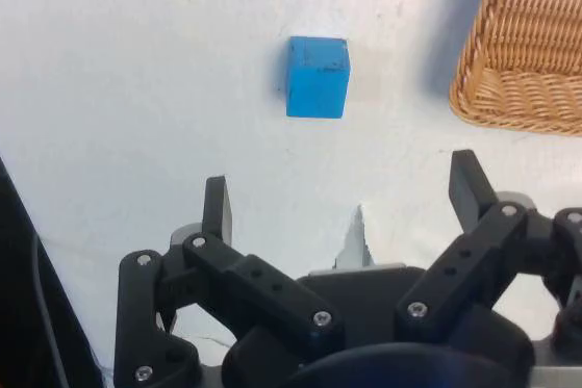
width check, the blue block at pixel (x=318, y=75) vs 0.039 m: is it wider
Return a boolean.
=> True
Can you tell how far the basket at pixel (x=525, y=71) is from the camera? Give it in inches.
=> 22.1 in
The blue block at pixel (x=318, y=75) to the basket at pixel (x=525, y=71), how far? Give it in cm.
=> 18.9 cm
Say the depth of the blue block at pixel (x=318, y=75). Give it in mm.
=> 525 mm
